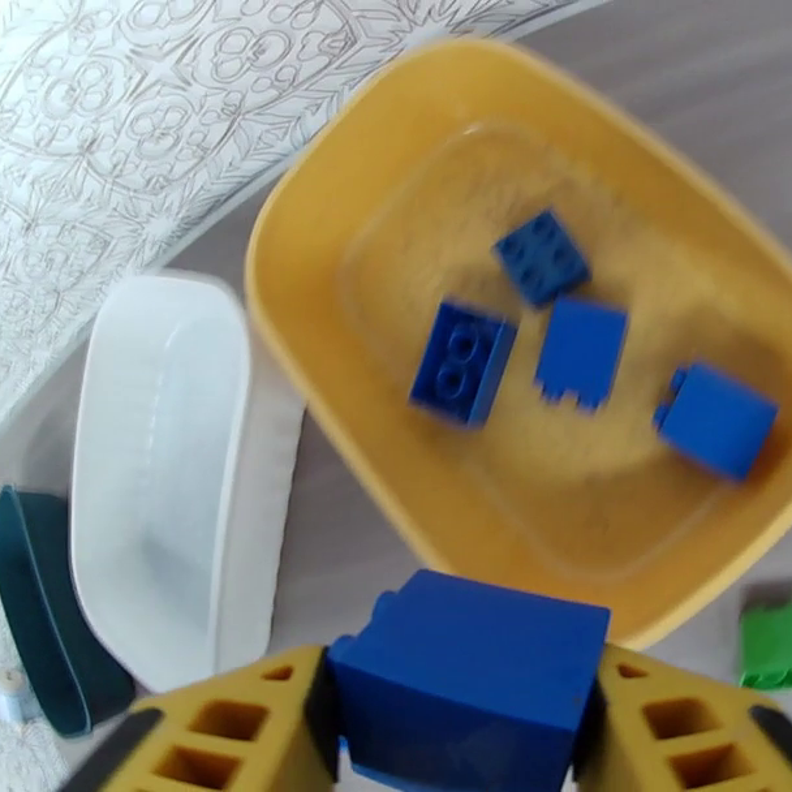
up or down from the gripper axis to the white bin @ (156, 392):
Down.
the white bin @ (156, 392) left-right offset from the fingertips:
21.7 centimetres to the left.
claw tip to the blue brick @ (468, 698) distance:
2.2 centimetres.
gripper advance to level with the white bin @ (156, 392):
24.7 centimetres.
